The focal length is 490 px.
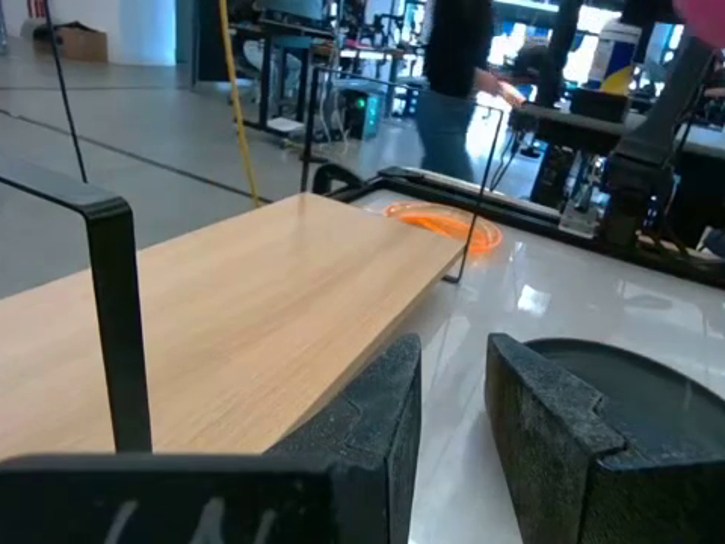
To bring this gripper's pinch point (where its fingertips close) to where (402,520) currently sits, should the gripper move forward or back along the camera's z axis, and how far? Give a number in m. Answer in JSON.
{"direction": "back", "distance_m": 0.032}

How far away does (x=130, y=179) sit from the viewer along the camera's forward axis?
10.067 feet

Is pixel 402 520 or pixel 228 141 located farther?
pixel 228 141

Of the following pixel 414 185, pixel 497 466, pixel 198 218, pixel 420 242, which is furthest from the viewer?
pixel 198 218

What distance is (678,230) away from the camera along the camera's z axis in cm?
92.6

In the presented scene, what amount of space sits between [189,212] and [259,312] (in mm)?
2583

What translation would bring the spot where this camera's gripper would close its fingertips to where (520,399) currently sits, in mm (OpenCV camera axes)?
(5, 1, -30)

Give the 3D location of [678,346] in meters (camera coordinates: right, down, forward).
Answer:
(0.316, 0.075, 0.457)

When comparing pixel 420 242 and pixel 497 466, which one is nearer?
pixel 497 466

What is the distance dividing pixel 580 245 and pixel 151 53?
6.260 meters

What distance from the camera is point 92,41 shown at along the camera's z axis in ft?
18.256

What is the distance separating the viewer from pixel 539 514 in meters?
0.071

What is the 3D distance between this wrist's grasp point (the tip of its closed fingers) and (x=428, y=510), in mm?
191

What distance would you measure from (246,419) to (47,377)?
0.343 ft

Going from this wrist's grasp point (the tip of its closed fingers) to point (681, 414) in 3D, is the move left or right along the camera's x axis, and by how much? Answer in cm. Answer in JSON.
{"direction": "right", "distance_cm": 22.3}

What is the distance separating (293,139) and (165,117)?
1.153 m

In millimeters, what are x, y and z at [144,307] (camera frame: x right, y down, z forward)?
(-136, 22, 321)

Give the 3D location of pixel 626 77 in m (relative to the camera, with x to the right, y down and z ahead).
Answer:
(0.618, -0.457, 1.090)

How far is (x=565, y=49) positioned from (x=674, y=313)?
0.666m

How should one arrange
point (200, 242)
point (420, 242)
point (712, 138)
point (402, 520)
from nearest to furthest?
point (402, 520) → point (200, 242) → point (420, 242) → point (712, 138)

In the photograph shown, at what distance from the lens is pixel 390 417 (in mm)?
67

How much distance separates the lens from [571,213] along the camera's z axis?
2.430ft

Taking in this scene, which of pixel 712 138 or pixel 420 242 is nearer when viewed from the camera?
pixel 420 242

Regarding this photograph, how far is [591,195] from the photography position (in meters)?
0.740

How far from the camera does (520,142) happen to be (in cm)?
110.2

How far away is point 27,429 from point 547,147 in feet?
3.663

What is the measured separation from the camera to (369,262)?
0.431 meters
